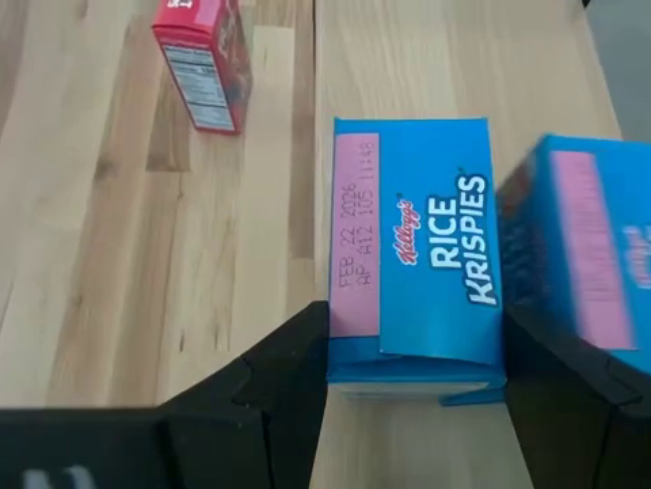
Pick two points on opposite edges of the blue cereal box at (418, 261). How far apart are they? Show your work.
True size ≈ 4.0 cm
Edge pixels: (330, 261), (498, 261)
Size in pixels = 498 - 330 = 168 px
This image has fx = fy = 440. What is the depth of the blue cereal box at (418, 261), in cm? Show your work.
Distance = focal length · true size / size in pixels = 440 · 4.0 / 168 = 10.5 cm
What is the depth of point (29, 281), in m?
0.353
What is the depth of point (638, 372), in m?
0.069
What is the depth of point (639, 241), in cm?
11.3
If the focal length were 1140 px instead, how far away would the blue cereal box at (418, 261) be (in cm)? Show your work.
Distance = focal length · true size / size in pixels = 1140 · 4.0 / 168 = 27.1 cm
